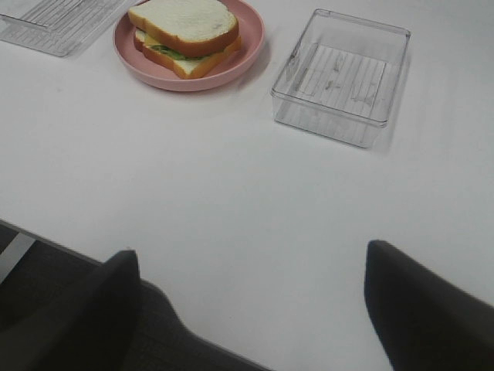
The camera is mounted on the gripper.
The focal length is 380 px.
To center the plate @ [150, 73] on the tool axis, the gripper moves 117 mm left and 12 mm up.
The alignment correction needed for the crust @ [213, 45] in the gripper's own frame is 34 mm left and 46 mm up.
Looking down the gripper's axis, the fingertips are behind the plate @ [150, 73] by 416 mm.
